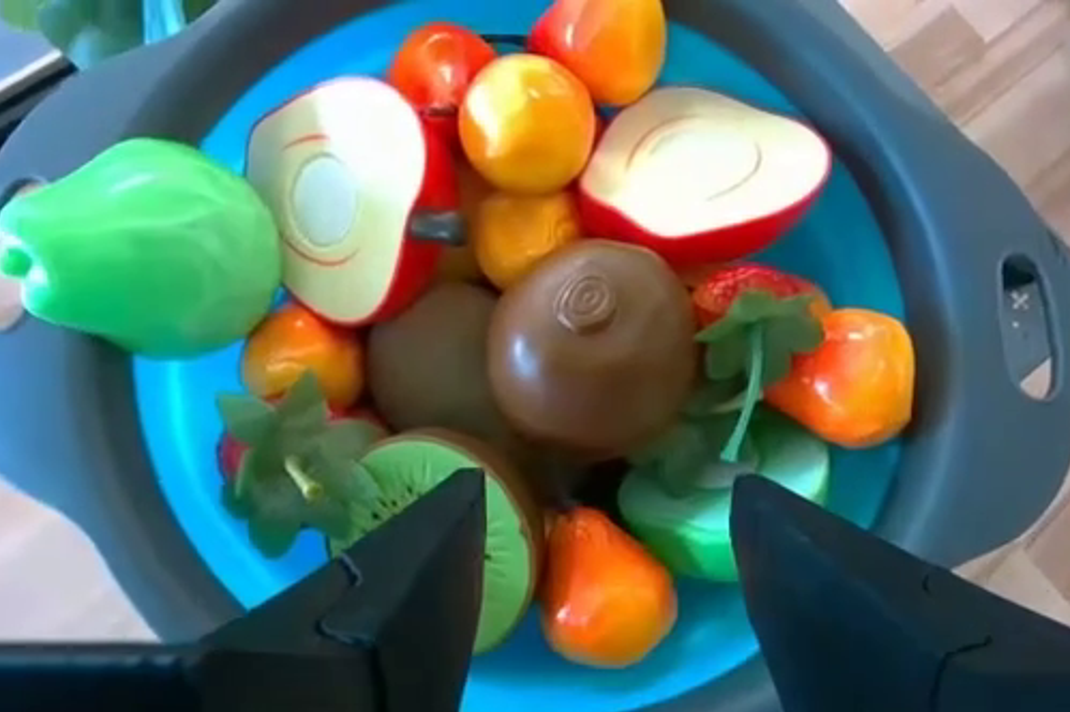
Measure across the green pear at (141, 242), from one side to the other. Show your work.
Real size: about 4.3 cm
Opposite edges: (107, 337), (177, 145)
Size in pixels = sqrt((177 - 107)^2 + (337 - 145)^2) = 204 px
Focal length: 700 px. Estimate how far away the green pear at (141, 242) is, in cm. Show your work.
Depth = focal length * real size / size in pixels = 700 * 4.3 / 204 = 14.8 cm
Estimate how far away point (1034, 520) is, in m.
0.152
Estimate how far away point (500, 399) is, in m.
0.153
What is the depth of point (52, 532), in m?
0.339
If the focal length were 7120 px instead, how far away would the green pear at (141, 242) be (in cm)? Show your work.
Depth = focal length * real size / size in pixels = 7120 * 4.3 / 204 = 150.1 cm
